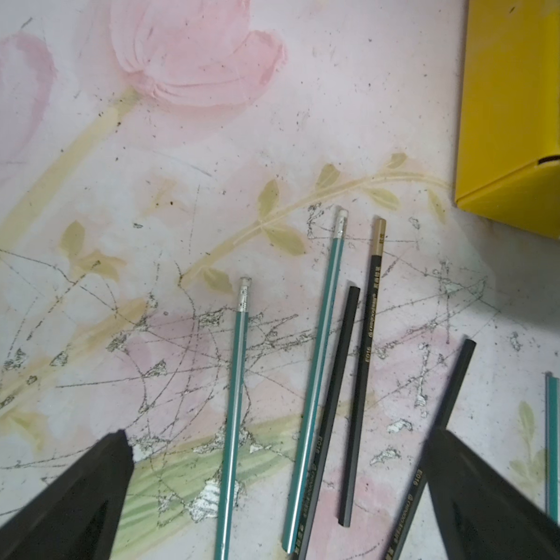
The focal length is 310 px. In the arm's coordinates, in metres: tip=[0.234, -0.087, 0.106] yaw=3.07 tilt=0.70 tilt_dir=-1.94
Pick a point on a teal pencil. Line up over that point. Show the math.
Teal pencil: at (316, 363)
Where the gripper would land: (241, 400)
Offset right in the picture: about 0.045 m
Offset up in the picture: about 0.017 m
Picture right, in the arm's axes = (cos(yaw), sin(yaw)) = (cos(3.07), sin(3.07)) = (-0.997, 0.072)
Picture up, in the arm's axes = (-sin(yaw), cos(yaw)) = (-0.072, -0.997)
Move = offset right * picture right + offset up * picture up = 0.045 * (-0.997, 0.072) + 0.017 * (-0.072, -0.997) = (-0.046, -0.014) m
Target = tip + move = (0.234, -0.087) + (-0.046, -0.014) = (0.188, -0.101) m
Distance to move = sqrt((-0.046)^2 + (-0.014)^2) = 0.048 m
Lined up before moving (within 0.02 m)? 0.048 >= 0.02, so no
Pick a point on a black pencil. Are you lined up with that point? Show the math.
Black pencil: at (360, 398)
Where the gripper would land: (241, 400)
Offset right in the picture: about 0.073 m
Offset up in the picture: about -0.003 m
Picture right, in the arm's axes = (cos(yaw), sin(yaw)) = (cos(3.07), sin(3.07)) = (-0.997, 0.072)
Picture up, in the arm's axes = (-sin(yaw), cos(yaw)) = (-0.072, -0.997)
Move = offset right * picture right + offset up * picture up = 0.073 * (-0.997, 0.072) + (-0.003) * (-0.072, -0.997) = (-0.073, 0.008) m
Target = tip + move = (0.234, -0.087) + (-0.073, 0.008) = (0.161, -0.079) m
Distance to move = sqrt((-0.073)^2 + 0.008^2) = 0.073 m
Lined up (within 0.02 m)? 0.073 >= 0.02, so no
